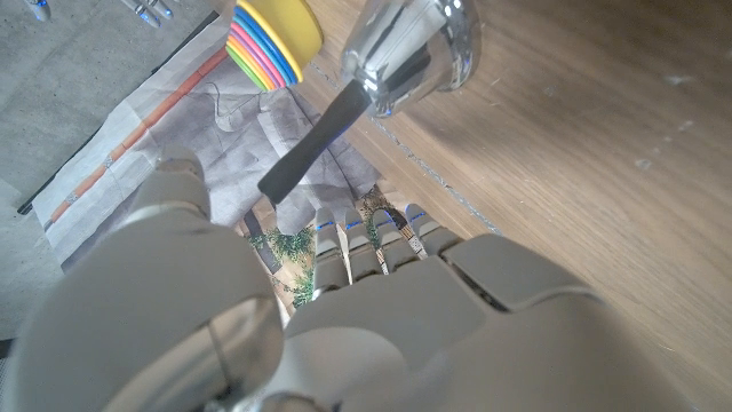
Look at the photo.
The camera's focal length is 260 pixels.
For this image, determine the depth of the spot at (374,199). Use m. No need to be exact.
0.59
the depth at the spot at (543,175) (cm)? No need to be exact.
16
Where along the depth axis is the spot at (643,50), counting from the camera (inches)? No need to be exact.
3
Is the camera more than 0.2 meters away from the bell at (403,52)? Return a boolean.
false
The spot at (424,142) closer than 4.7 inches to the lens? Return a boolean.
false
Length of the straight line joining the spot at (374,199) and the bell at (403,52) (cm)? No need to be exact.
48
